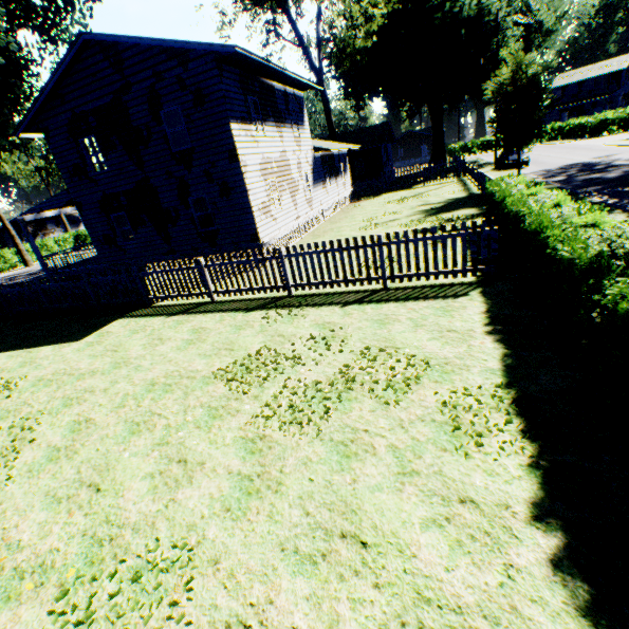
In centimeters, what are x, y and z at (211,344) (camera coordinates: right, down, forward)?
(-274, 79, 896)

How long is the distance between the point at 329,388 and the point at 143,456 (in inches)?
129

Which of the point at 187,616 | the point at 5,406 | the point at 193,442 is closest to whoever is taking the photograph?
the point at 187,616

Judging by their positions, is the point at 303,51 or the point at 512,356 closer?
the point at 512,356

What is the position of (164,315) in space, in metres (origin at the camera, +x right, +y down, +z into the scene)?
(-5.38, 0.05, 11.98)

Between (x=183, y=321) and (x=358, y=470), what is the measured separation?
835cm

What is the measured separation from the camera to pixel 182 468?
5.06 m

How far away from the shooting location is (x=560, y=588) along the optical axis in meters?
2.97

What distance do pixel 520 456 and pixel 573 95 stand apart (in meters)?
82.9

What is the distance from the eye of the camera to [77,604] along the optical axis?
11.7ft

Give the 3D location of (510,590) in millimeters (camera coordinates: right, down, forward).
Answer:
(1717, 2430, 3016)

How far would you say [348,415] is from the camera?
543 centimetres

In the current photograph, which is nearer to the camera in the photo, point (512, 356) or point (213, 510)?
point (213, 510)

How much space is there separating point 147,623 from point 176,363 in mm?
5675

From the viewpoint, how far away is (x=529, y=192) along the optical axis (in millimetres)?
10199

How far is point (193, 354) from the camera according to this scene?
858 cm

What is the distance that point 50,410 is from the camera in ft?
24.3

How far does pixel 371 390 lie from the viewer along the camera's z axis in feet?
19.2

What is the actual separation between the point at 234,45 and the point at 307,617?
15045 millimetres

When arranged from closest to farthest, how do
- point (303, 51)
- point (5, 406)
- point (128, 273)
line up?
point (5, 406)
point (128, 273)
point (303, 51)

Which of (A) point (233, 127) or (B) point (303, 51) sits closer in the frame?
(A) point (233, 127)

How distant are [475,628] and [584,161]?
33.3m

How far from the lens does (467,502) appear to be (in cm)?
380
